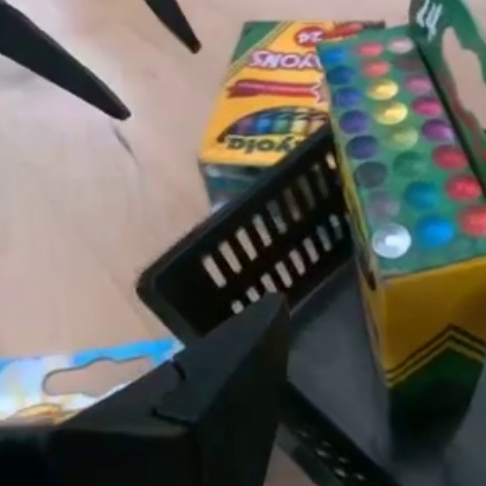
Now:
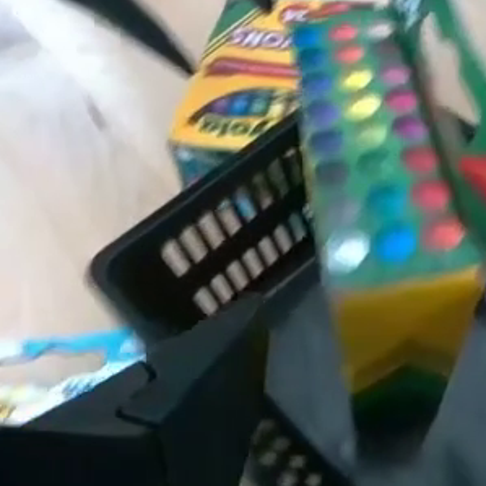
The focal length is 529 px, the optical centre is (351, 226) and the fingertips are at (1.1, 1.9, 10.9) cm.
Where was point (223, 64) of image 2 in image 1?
[245, 85]
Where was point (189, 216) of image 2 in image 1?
[227, 230]
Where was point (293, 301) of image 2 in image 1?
[319, 309]
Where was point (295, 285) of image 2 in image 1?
[321, 294]
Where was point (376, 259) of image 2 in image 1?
[419, 247]
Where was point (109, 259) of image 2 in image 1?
[158, 272]
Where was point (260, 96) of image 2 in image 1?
[284, 114]
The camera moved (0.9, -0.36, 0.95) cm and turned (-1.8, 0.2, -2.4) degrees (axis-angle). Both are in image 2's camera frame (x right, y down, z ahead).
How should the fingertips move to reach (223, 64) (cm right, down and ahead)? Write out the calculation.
Match in image 1: (245, 85)
Lens distortion: small
Without the rotation = (245, 85) rotated by (1.8, -0.2, 2.4) degrees = (249, 63)
Disparity in x = 249 − 223 = 26 px
Pixels from centre = 249 − 351 = -102 px
Depth = (focal length × move right − pixels from centre × move ahead) / disparity = (529 × 0.9 − (-102) × 0.95) / 26 = (476.1 − (-96.9)) / 26 = 573 / 26 = 22.0 cm
Right of the camera = (x − centre x) × depth / focal length = (223 − 351) × 22.0 / 529 = -5.3 cm
Down from the camera = (y − centre y) × depth / focal length = (64 − 226) × 22.0 / 529 = -6.7 cm
Offset = (right, down, depth) − fingertips = (-5.3, -6.7, 22.0) − (1.1, 1.9, 10.9) = (-6.4, -8.6, 11.1) cm
Would the fingertips close on that exact spot? no
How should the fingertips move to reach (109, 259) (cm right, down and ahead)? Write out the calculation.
Match in image 1: (158, 272)
Lens distortion: small
Without the rotation = (158, 272) rotated by (1.8, -0.2, 2.4) degrees = (155, 247)
Disparity in x = 155 − 109 = 46 px
Pixels from centre = 155 − 351 = -196 px
Depth = (focal length × move right − pixels from centre × move ahead) / disparity = (529 × 0.9 − (-196) × 0.95) / 46 = (476.1 − (-186.2)) / 46 = 662.3 / 46 = 14.4 cm
Right of the camera = (x − centre x) × depth / focal length = (109 − 351) × 14.4 / 529 = -6.6 cm
Down from the camera = (y − centre y) × depth / focal length = (259 − 226) × 14.4 / 529 = 0.9 cm
Offset = (right, down, depth) − fingertips = (-6.6, 0.9, 14.4) − (1.1, 1.9, 10.9) = (-7.7, -1.0, 3.5) cm
Would the fingertips close on that exact spot? no
